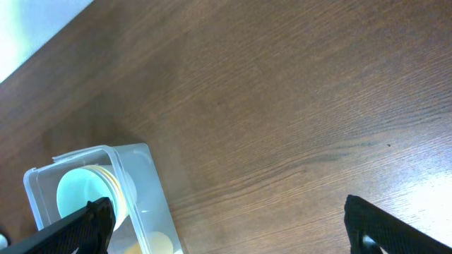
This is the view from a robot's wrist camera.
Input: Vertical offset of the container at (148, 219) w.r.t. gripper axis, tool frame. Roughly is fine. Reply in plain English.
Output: Shift 0.19 m down to line up.
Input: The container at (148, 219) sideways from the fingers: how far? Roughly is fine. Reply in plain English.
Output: 0.11 m to the left.
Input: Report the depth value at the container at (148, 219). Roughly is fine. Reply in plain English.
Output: It's 0.34 m away.
